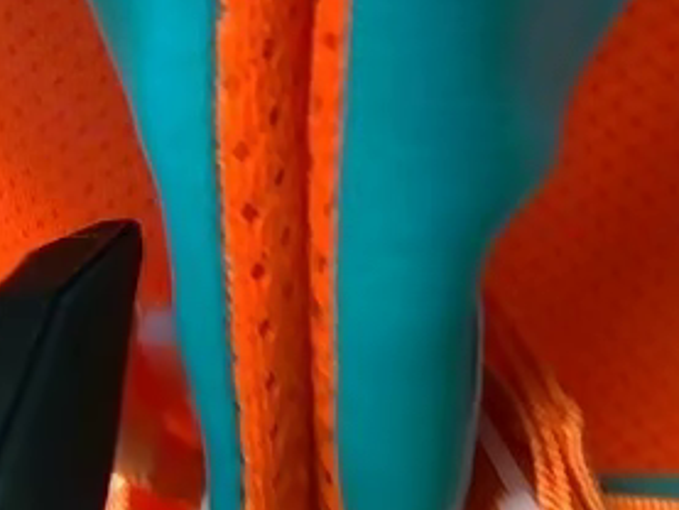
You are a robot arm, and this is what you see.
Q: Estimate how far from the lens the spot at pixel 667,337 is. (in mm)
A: About 132 millimeters.
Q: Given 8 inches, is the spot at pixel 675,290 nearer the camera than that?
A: yep
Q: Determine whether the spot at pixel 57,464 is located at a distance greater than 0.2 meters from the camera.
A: nope
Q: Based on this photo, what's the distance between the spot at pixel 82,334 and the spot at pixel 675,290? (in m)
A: Around 0.077 meters, point to point.
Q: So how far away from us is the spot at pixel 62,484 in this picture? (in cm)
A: About 9.4 centimeters from the camera.
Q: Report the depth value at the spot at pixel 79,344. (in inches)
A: Somewhere near 3.9 inches.
